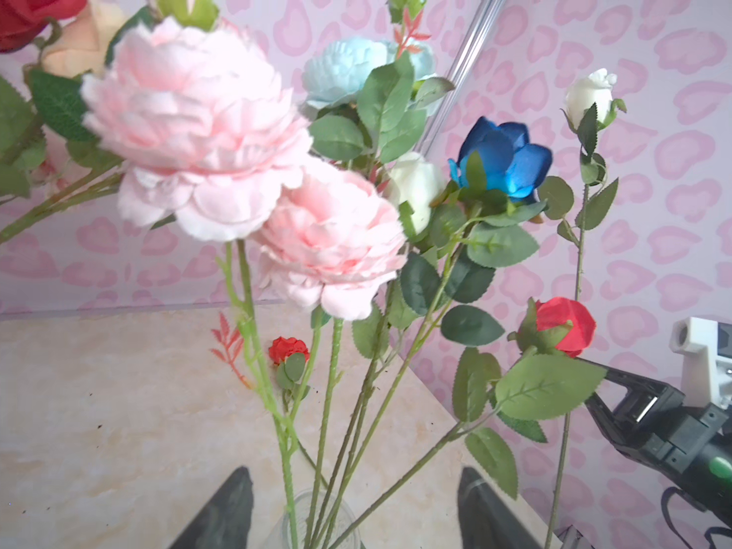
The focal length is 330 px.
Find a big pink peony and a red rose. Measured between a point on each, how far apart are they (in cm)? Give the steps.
Big pink peony: at (188, 102), depth ≈ 9.6 cm
Red rose: at (560, 310), depth ≈ 30.4 cm
Gap in the image plane ≈ 24.7 cm
Depth gap = 30.4 - 9.6 = 20.8 cm
Straight-line distance = sqrt(gap in the image plane^2 + depth gap^2) = sqrt(24.7^2 + 20.8^2) = 32.3 cm
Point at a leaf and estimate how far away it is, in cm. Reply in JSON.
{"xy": [488, 447], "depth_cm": 25.7}
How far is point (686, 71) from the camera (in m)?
0.54
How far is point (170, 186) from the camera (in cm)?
11.1
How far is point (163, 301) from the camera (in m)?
0.68
